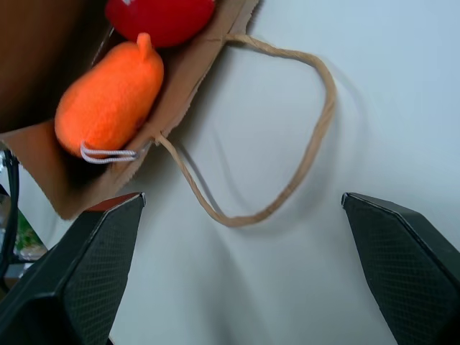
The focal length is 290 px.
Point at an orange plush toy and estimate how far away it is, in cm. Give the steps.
Location: (103, 109)
Opposite edges: (62, 146), (161, 59)
Size in pixels = sqrt((161 - 62)^2 + (146 - 59)^2) = 132 px
True size: about 7.4 cm
Distance from the camera = focal length * true size / size in pixels = 290 * 7.4 / 132 = 16.3 cm
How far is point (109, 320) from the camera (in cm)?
7.1
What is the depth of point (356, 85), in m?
0.110
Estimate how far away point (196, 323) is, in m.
0.140
